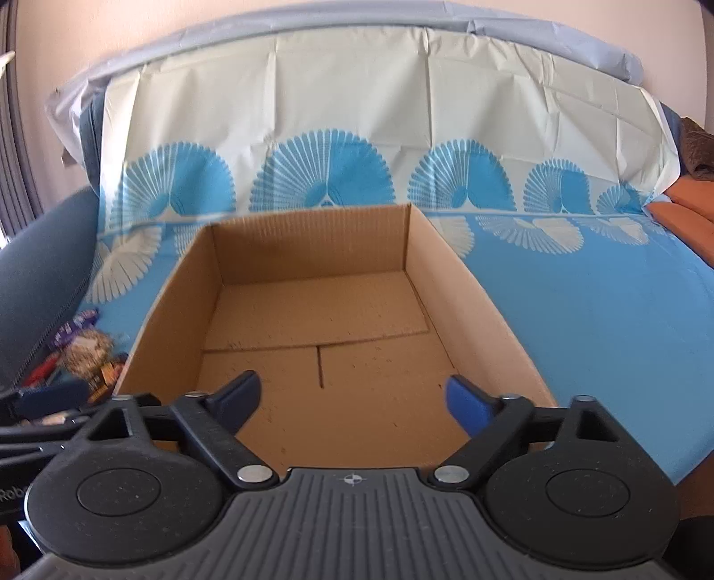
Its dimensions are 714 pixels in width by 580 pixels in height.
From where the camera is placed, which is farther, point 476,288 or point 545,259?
point 545,259

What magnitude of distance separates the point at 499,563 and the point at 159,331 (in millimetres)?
296

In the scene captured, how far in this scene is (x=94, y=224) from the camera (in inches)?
20.45

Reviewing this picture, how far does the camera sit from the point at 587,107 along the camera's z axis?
627 mm

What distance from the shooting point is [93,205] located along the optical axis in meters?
0.53

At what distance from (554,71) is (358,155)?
1.953 ft

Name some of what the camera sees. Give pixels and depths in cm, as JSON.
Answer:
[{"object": "blue fan-patterned cover", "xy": [603, 312], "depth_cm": 42.2}]

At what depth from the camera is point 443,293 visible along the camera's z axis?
0.35m

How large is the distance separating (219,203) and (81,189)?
0.41 metres

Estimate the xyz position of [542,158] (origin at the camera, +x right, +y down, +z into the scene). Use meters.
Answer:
(0.464, -0.345, 0.674)

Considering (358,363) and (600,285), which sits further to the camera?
(600,285)

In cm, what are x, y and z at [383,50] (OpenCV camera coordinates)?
(6.3, -51.4, 55.0)

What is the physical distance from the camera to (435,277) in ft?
1.20

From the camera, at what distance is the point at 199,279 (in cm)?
36.9

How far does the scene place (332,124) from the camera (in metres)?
0.57

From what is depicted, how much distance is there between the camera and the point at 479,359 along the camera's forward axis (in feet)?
0.88

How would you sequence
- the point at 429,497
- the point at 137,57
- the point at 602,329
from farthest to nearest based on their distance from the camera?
the point at 137,57 → the point at 602,329 → the point at 429,497

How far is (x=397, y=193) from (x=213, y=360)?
46.7 cm
